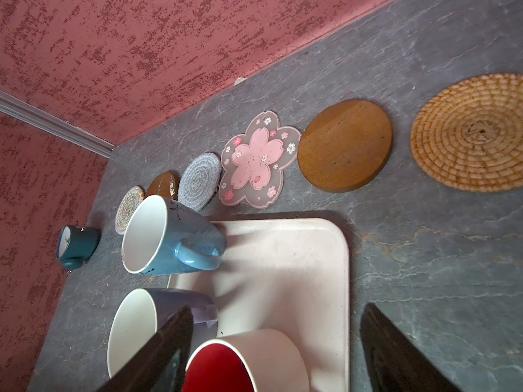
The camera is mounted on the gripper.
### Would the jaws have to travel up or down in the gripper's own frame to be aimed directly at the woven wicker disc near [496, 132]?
Move up.

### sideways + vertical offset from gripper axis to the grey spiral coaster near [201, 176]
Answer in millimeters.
Shift 131mm left and 62mm down.

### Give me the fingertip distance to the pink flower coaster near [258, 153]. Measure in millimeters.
I'd put it at 270mm.

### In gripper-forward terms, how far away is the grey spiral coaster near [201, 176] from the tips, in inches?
Around 11.9in forward.

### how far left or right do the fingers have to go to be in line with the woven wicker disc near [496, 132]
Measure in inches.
7.4in right, approximately.

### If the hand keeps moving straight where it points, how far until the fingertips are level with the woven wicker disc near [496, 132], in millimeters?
Estimated 130mm.

